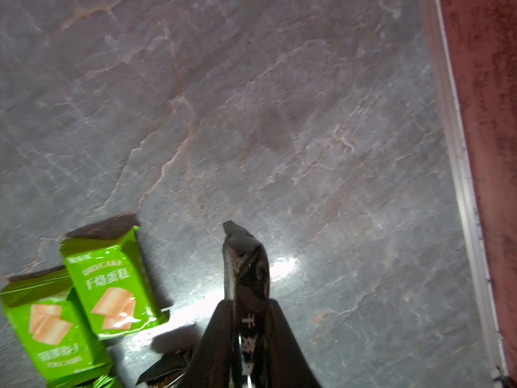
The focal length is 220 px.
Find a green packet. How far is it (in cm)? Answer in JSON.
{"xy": [103, 263], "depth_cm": 14.9}
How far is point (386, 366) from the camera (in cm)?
20.9
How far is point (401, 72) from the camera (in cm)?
15.8
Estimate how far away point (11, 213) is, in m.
0.15
